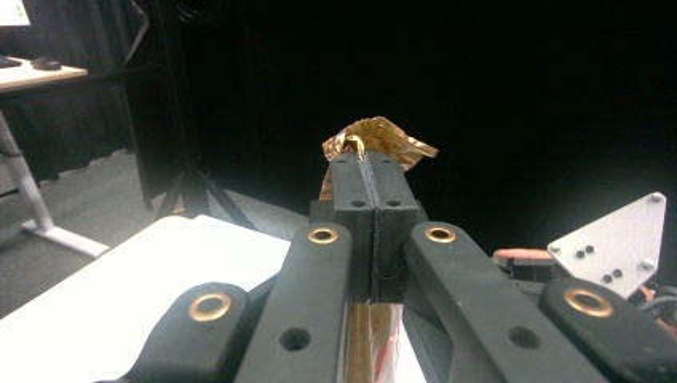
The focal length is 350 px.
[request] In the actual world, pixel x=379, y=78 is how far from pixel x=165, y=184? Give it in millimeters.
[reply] Approximately 990 mm.
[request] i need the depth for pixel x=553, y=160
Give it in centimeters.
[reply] Approximately 101.0 cm.
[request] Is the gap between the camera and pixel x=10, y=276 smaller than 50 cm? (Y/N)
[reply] N.
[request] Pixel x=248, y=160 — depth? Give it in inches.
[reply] Approximately 60.3 in.
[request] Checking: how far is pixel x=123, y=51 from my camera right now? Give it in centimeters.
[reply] Approximately 227.3 cm.
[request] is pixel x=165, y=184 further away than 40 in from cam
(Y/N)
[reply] Y.
